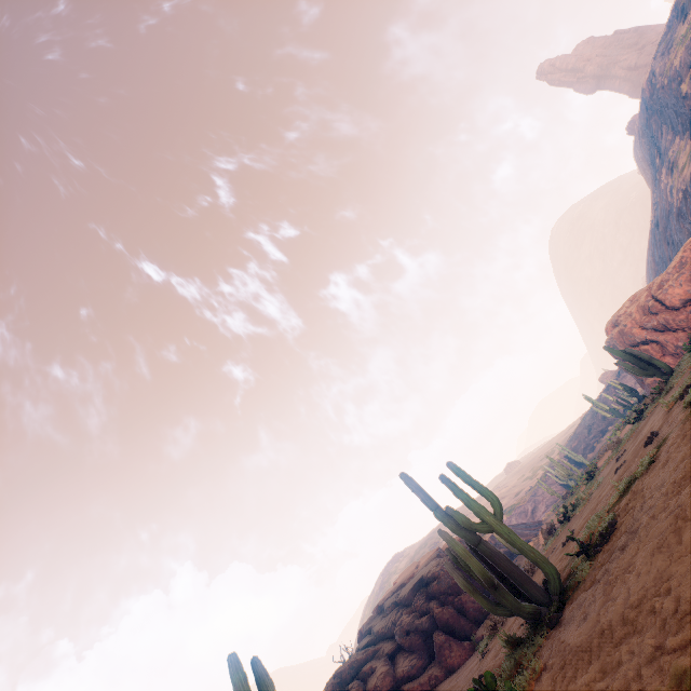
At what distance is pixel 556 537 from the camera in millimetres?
15547

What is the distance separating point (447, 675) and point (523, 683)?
12254 mm

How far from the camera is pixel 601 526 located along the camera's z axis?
7.27 m

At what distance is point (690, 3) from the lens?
47.6m

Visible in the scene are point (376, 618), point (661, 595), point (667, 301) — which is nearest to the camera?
point (661, 595)

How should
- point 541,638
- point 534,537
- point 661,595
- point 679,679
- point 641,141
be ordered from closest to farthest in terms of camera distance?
point 679,679 < point 661,595 < point 541,638 < point 534,537 < point 641,141

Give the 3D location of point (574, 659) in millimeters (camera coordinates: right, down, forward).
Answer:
(2594, 3546, 3906)

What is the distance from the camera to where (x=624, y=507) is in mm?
7102

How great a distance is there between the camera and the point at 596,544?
22.2 ft

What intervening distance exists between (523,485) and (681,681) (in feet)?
256

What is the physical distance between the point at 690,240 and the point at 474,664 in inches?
1062

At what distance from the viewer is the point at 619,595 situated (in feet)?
13.1

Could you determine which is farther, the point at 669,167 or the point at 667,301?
the point at 669,167

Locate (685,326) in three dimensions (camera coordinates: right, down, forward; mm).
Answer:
(21560, -1200, 21938)

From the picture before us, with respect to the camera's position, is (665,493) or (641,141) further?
(641,141)

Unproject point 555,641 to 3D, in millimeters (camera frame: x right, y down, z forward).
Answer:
(3037, 4286, 4996)

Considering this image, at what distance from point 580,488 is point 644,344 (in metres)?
11.2

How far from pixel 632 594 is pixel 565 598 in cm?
360

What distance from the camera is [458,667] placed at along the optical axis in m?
13.4

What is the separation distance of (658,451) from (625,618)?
20.5 feet

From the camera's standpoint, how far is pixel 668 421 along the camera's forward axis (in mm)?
9398

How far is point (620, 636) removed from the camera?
3270 mm
